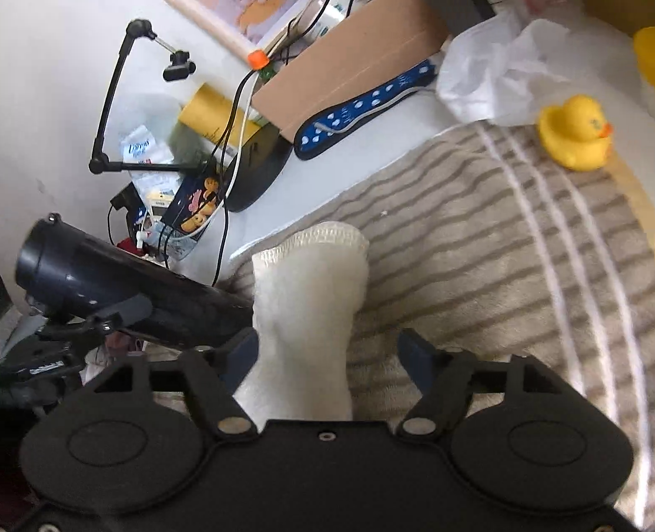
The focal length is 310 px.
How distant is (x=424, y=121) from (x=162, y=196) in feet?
1.448

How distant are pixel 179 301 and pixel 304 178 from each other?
0.207 m

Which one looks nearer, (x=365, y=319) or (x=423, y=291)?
(x=423, y=291)

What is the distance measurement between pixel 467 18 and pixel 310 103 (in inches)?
8.64

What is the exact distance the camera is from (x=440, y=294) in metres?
0.166

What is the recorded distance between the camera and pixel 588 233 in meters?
0.115

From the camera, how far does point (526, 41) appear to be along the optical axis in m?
0.137

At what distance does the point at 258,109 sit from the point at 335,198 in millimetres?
181

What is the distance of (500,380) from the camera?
0.244 feet

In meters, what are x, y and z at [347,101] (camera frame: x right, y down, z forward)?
(0.024, -0.197, 0.337)

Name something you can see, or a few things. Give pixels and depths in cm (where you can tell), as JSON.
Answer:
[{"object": "white cloth", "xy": [309, 294]}, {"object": "striped towel", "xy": [473, 260], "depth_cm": 16.0}]

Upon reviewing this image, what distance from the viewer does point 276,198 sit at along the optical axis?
14.86 inches

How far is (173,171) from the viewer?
429 mm

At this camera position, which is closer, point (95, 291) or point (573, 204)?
point (573, 204)

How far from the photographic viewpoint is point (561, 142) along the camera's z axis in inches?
4.89

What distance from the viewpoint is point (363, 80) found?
31.8 centimetres

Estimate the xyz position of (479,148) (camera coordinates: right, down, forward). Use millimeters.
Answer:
(104, -80, 186)
